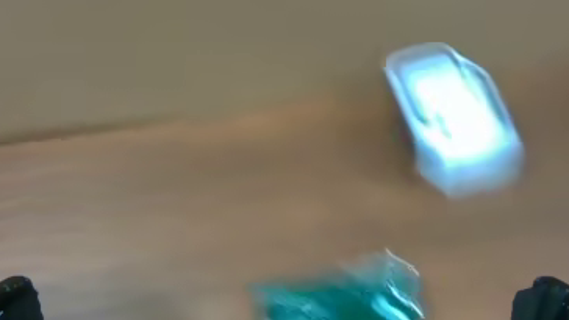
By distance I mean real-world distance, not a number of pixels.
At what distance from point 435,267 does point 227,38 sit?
327 mm

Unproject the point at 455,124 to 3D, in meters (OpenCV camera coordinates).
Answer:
(0.178, -0.038, 0.526)

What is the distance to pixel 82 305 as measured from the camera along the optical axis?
0.502 meters

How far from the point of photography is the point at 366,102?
644 millimetres

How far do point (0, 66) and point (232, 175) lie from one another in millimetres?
283

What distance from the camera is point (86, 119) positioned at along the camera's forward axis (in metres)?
0.635

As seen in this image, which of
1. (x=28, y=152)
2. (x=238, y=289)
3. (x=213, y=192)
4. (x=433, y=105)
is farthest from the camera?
(x=28, y=152)

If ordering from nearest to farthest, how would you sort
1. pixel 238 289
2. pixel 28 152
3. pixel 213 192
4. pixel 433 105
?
pixel 238 289 < pixel 433 105 < pixel 213 192 < pixel 28 152

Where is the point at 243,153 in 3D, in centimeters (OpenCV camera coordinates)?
(-4.9, -0.8, 60.5)

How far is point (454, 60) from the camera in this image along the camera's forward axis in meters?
0.552

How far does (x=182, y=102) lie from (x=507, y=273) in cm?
41.2

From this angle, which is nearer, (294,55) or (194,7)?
(194,7)

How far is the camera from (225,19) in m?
0.546

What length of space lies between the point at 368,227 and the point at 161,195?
23.1 cm

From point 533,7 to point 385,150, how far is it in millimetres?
248

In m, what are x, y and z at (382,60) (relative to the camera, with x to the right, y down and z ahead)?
(0.121, -0.125, 0.623)

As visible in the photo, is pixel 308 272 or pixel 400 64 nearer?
pixel 308 272

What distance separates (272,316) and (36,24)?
379 millimetres

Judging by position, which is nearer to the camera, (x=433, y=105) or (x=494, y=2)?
(x=433, y=105)

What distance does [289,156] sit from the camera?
59.8cm

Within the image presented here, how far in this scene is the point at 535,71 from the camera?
0.657 metres

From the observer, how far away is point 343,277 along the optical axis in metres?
0.500

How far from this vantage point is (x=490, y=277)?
19.26 inches
